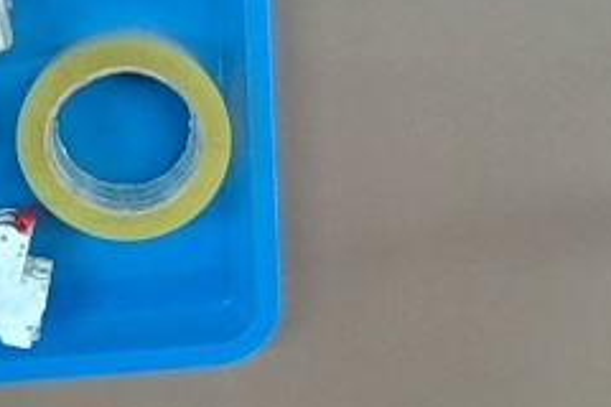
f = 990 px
To find the tape in a copy of this photo flipped top-to-bottom, should you look on the right or left? Answer in JSON.
Answer: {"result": "left"}
Should someone behind the camera, looking the same way, grab the tape with their right or left hand if they want to reach across their body? Answer in JSON.
Answer: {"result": "right"}
